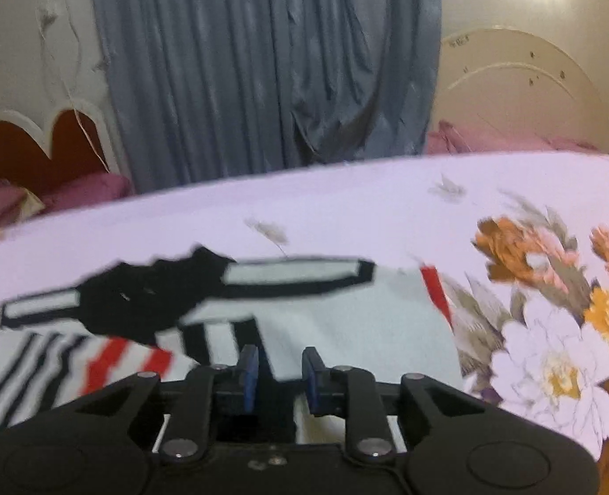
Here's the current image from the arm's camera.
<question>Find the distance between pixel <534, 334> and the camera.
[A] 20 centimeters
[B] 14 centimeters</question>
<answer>A</answer>
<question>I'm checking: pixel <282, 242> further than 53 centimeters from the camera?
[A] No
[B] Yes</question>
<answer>A</answer>
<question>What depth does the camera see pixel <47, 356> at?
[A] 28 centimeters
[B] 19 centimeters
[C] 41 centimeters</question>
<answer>B</answer>
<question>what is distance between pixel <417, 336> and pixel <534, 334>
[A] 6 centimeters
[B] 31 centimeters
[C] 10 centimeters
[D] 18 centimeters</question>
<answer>C</answer>
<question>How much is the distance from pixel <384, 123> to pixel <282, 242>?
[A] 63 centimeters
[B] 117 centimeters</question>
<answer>B</answer>
